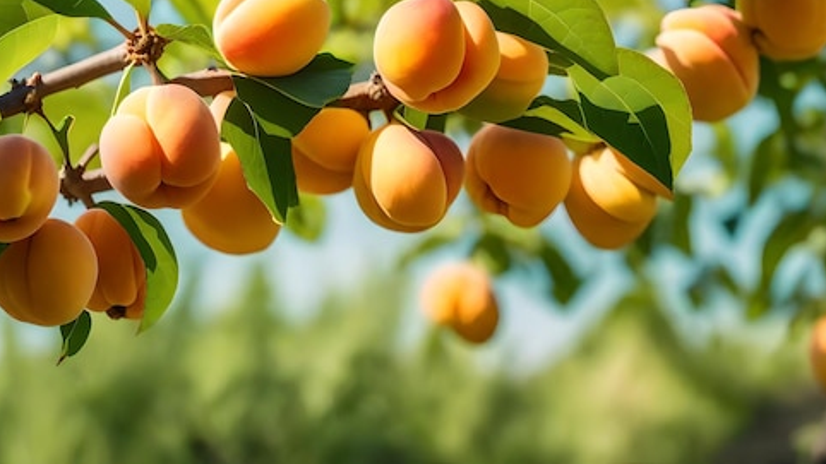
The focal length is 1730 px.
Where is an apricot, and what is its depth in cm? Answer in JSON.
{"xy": [161, 148], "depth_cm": 64.4}
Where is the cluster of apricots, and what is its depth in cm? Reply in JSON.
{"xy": [746, 35], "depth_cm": 82.4}
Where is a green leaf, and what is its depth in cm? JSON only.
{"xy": [549, 16], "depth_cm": 65.2}
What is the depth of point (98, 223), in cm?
70.1
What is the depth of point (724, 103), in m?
0.79
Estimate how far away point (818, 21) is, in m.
0.82
